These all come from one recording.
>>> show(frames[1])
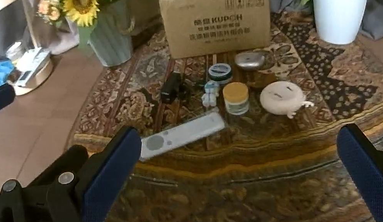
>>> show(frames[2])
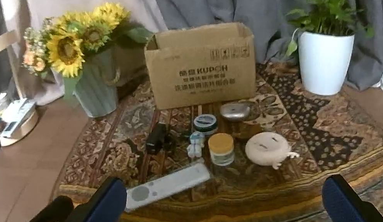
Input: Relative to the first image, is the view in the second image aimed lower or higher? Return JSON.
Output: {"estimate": "higher"}
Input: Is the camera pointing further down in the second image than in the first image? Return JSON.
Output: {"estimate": "no"}
